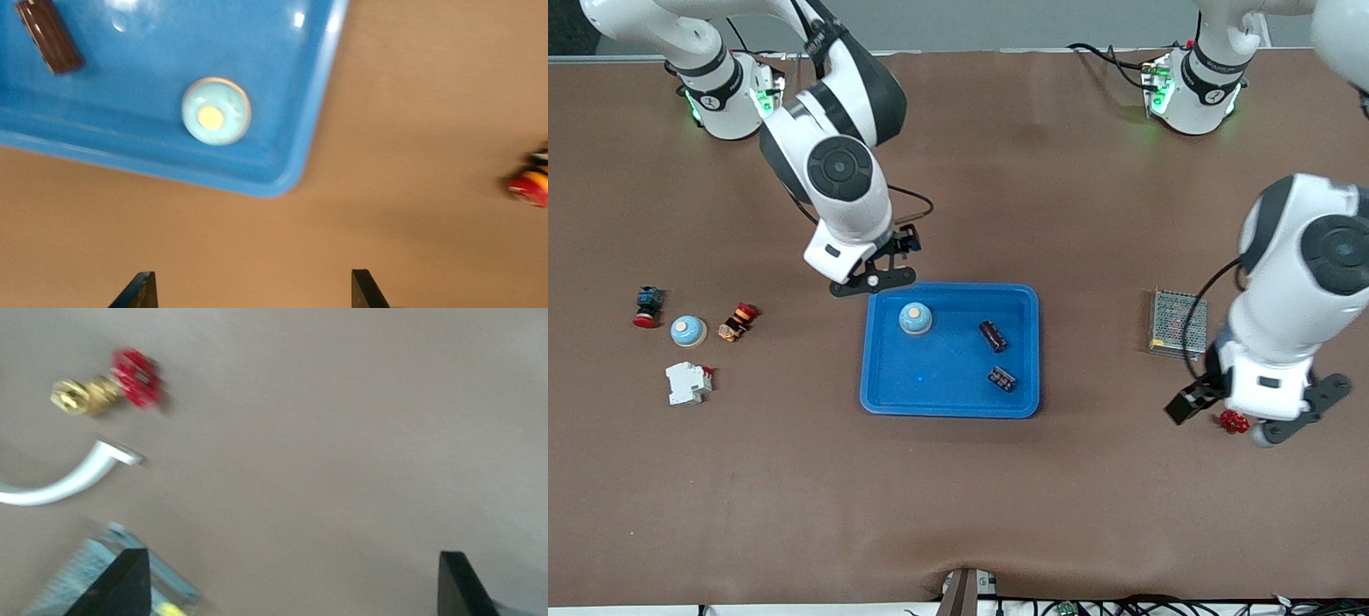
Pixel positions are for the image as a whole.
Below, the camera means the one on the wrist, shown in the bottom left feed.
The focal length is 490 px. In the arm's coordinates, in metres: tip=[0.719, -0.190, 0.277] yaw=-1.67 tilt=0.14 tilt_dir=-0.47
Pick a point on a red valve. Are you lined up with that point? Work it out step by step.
Red valve: at (124, 383)
Spot straight below the gripper: (298, 475)
Gap right in the picture ≈ -0.137 m
Gap up in the picture ≈ 0.083 m
Picture right, in the arm's axes = (cos(yaw), sin(yaw)) = (cos(-1.67), sin(-1.67)) = (-0.099, -0.995)
Picture up, in the arm's axes = (-sin(yaw), cos(yaw)) = (0.995, -0.099)
Move = gap right · picture right + gap up · picture up = -0.137 · (-0.099, -0.995) + 0.083 · (0.995, -0.099) = (0.096, 0.128) m
Goal = tip + move = (0.719, -0.190) + (0.096, 0.128) = (0.815, -0.062) m
Distance to move = √(0.096² + 0.128²) = 0.160 m
Lined up (within 0.02 m)? 0.160 ≥ 0.02, so no
